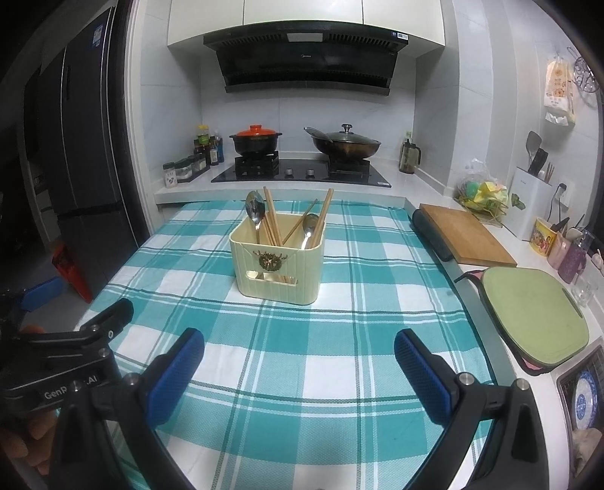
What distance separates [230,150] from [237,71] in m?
0.511

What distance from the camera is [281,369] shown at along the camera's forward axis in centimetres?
32.2

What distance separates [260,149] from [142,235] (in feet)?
2.213

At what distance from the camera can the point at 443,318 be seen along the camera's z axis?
0.388 m

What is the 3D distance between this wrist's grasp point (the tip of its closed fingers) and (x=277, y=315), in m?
0.291

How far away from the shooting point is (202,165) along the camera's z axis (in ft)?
3.511

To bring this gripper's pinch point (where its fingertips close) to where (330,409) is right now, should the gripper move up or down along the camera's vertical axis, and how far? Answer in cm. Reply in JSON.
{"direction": "down", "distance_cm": 16.7}

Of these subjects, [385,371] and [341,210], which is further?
[341,210]

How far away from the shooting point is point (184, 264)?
531 millimetres

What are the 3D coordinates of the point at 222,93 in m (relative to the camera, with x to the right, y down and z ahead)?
(-0.445, -0.981, 1.047)

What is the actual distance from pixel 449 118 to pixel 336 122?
63.6 cm

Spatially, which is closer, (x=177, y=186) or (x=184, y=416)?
(x=184, y=416)

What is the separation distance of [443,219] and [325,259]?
1.234 ft

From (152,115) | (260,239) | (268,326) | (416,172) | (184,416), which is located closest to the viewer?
(184,416)

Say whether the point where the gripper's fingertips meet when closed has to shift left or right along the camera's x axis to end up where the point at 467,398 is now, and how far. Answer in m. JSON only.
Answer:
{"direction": "right", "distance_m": 0.059}

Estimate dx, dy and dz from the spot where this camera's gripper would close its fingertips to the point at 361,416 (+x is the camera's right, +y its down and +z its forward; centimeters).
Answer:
(8.5, 17.6, 12.6)

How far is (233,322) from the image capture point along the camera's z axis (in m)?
0.393

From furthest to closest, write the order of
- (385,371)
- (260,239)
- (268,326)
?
(260,239)
(268,326)
(385,371)

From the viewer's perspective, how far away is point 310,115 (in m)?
1.119

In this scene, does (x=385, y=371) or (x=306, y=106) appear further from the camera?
(x=306, y=106)

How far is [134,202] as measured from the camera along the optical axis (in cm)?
79.0

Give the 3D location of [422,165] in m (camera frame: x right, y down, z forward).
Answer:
(0.660, -0.507, 1.034)

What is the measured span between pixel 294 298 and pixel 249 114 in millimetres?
1191

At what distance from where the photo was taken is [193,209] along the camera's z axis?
2.651ft

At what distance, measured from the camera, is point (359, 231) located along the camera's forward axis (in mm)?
657

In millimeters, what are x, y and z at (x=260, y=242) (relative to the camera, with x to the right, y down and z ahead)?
(-78, -38, 473)

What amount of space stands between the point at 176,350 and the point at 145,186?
0.960 m
